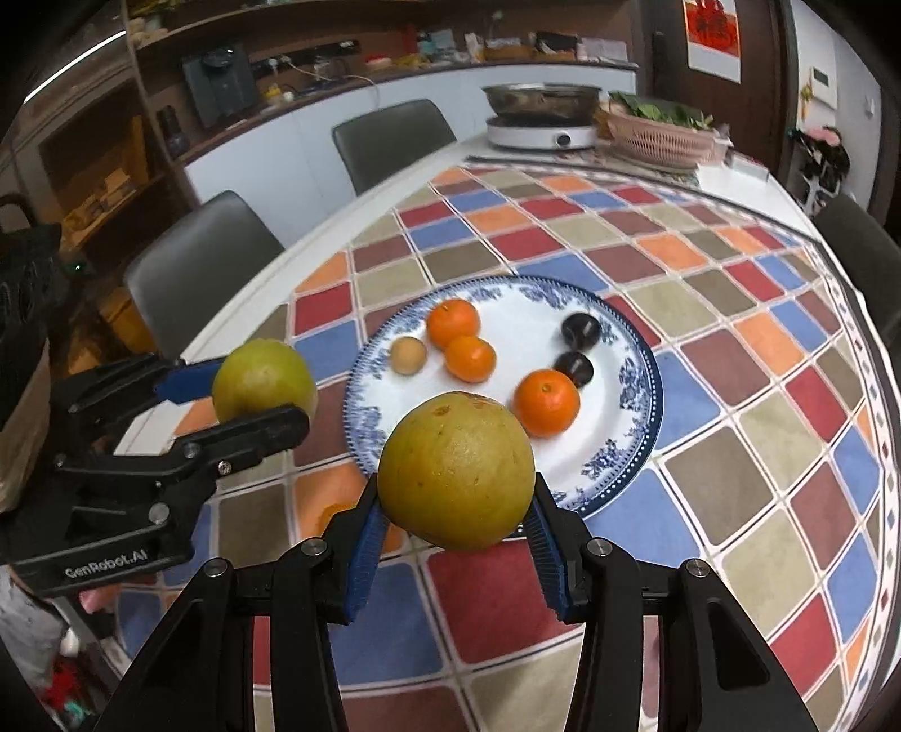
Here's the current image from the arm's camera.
Operator: If the robot picked up the tan round fruit seen at column 458, row 463 and set it down at the woven basket seen at column 658, row 143, would the object move farther from the camera or closer to the camera?
Robot: farther
Operator: In the picture, would the woven basket seen at column 658, row 143 be moved right or left to get to the tan round fruit seen at column 458, row 463?
Robot: left
Operator: Using the wrist camera's axes, express the position of the blue-and-white plate seen at column 592, row 461 relative to the woven basket seen at column 658, row 143 as left/right, up/down and forward/back distances. Report lengths in millimetres. Count right and up and forward as positive.
Robot: [-279, -472, -234]
Operator: To get to the woven basket seen at column 658, row 143, does the tan round fruit seen at column 458, row 463 need to travel up or down in the frame?
Robot: up
Operator: Would you say the tan round fruit seen at column 458, row 463 is wider than 30 millimetres?
Robot: yes
